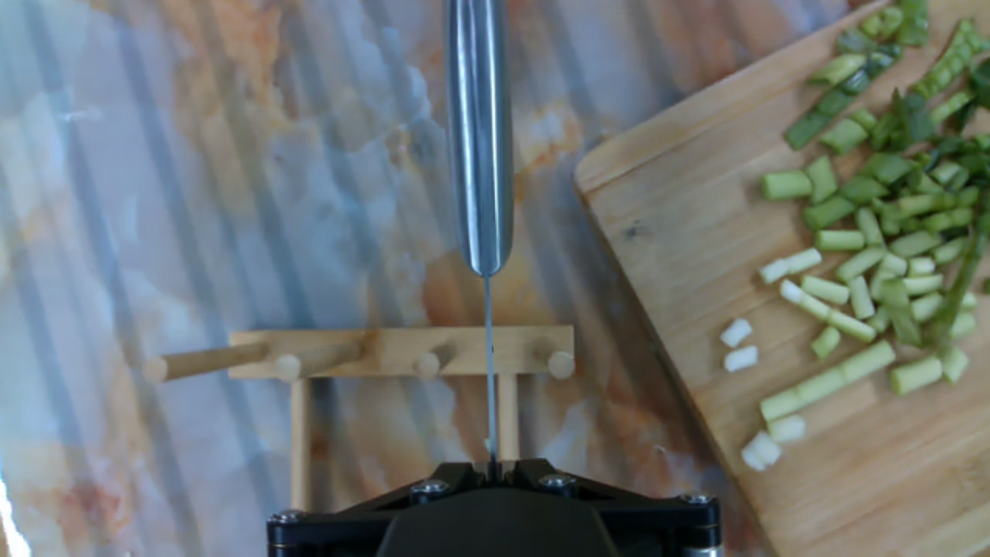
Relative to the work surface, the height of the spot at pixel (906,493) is 0.017 metres.
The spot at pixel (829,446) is 0.018 metres above the work surface.
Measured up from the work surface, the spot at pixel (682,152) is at 0.017 metres.
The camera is 0.335 metres above the work surface.
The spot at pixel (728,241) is 0.018 metres above the work surface.
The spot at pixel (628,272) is 0.017 metres above the work surface.
